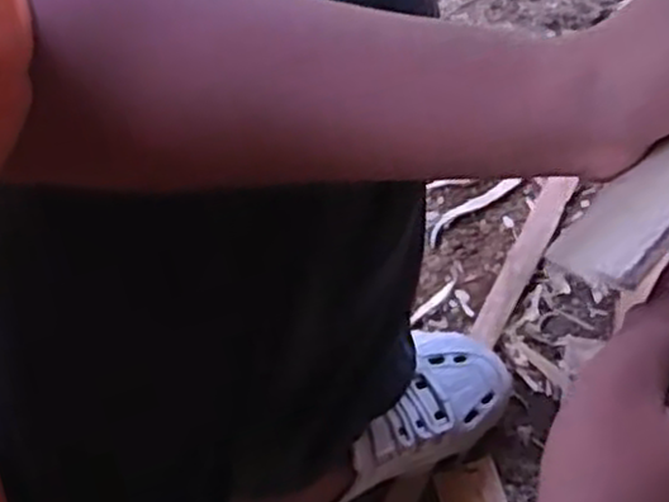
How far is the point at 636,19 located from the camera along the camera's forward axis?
31.7 centimetres

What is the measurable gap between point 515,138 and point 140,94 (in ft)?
0.471

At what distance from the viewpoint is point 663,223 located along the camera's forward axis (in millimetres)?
298

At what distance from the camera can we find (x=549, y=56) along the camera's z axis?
12.75 inches

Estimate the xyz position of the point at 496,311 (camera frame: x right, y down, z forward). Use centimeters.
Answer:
(14.6, 5.4, 79.1)

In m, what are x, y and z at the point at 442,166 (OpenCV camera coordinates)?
(0.044, -0.034, 0.356)

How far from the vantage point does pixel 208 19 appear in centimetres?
33.9

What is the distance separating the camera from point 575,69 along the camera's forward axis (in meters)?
0.317

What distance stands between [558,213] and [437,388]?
0.225m

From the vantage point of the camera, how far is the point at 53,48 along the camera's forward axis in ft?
1.105

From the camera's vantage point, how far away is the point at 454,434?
70.5 centimetres

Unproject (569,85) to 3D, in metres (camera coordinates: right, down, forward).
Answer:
(0.087, -0.061, 0.319)

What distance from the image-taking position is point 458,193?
33.21 inches

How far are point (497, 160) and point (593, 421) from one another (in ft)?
0.388

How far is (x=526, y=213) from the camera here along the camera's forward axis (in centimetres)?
83.2
